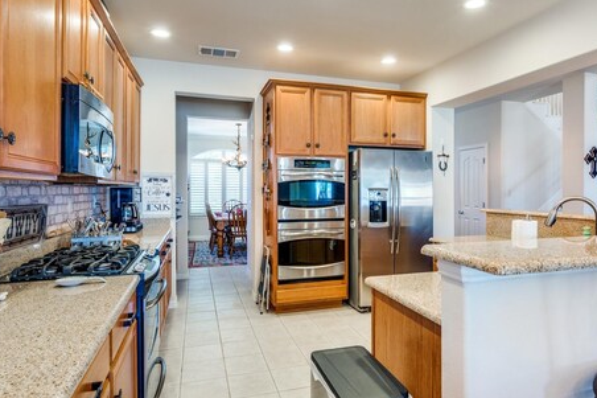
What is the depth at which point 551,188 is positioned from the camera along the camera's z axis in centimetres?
602

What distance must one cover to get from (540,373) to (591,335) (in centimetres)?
25

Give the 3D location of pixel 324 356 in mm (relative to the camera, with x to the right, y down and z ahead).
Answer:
(108, 637, 1525)

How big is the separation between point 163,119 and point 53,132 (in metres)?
2.70

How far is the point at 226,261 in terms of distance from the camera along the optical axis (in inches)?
268

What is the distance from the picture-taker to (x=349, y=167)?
164 inches

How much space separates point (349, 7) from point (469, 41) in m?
1.36

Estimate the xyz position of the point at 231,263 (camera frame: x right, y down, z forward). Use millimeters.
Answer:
(-1141, 1120, 6587)

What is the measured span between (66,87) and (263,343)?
95.7 inches

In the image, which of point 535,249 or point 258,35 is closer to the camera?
point 535,249

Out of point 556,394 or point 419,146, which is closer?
point 556,394

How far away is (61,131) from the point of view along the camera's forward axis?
5.61 feet

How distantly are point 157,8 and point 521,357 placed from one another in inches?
129

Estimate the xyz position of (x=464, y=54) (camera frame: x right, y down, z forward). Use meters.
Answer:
(1.72, -1.49, 3.76)

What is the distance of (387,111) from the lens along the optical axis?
14.1 ft

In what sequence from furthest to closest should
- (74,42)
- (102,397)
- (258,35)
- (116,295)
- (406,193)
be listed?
1. (406,193)
2. (258,35)
3. (74,42)
4. (116,295)
5. (102,397)

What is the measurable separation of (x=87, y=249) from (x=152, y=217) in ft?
6.41

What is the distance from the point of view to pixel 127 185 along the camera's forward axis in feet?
13.0

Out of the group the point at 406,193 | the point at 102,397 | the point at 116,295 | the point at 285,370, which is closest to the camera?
the point at 102,397

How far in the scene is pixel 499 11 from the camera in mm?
2865

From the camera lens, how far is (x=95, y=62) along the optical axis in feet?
7.35

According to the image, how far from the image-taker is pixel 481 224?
612 cm

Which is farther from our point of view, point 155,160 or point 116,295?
point 155,160
